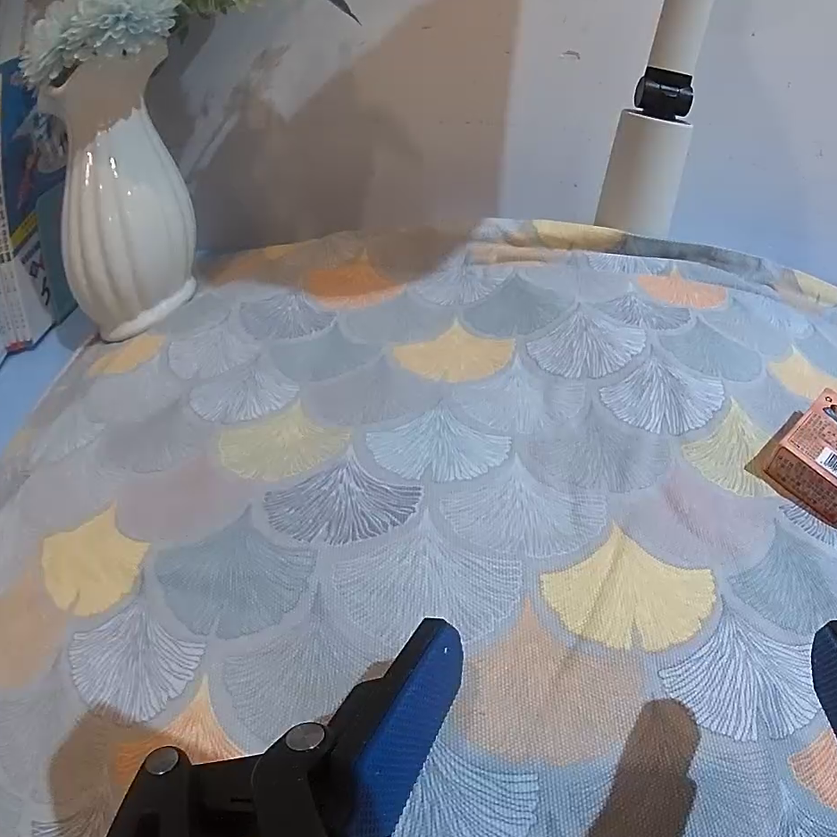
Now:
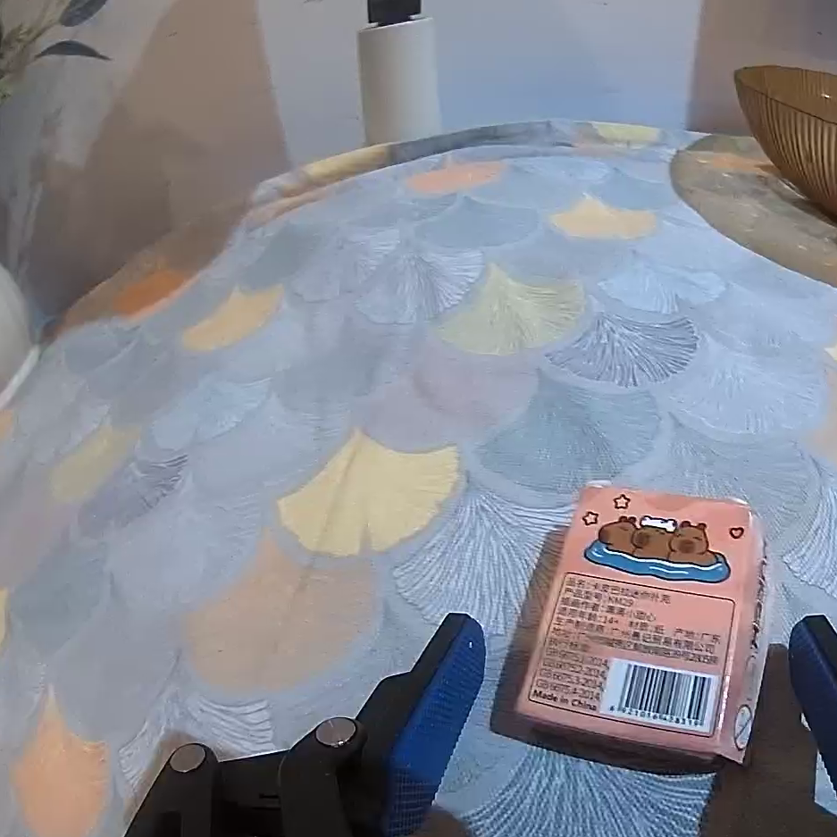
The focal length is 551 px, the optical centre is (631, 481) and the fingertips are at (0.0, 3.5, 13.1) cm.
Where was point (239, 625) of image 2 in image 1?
[500, 691]
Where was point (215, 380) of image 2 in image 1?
[445, 417]
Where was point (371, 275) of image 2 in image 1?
[617, 370]
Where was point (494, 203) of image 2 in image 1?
[724, 334]
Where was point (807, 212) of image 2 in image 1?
out of view
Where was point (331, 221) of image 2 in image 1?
[570, 294]
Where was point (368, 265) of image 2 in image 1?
[615, 359]
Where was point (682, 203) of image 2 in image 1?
out of view
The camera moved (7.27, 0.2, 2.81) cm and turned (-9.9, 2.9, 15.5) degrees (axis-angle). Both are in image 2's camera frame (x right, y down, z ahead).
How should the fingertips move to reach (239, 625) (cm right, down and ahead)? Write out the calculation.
Match in image 1: (500, 691)
Lens distortion: too large to triangulate
Depth by eye ≈ 11.4 cm
Right of the camera ≈ -10.3 cm
Down from the camera ≈ 3.8 cm
From the fingertips = (right, down, depth) − fingertips = (-10.3, 3.8, 11.4) − (0.0, 3.5, 13.1) = (-10.3, 0.3, -1.7) cm
Between the fingers? no
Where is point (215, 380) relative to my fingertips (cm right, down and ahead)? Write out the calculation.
Match in image 1: (445, 417)
Lens distortion: too large to triangulate
Depth by eye ≈ 17.1 cm
Right of the camera ≈ -16.6 cm
Down from the camera ≈ -4.0 cm
From the fingertips = (right, down, depth) − fingertips = (-16.6, -4.0, 17.1) − (0.0, 3.5, 13.1) = (-16.6, -7.5, 4.0) cm
Between the fingers? no
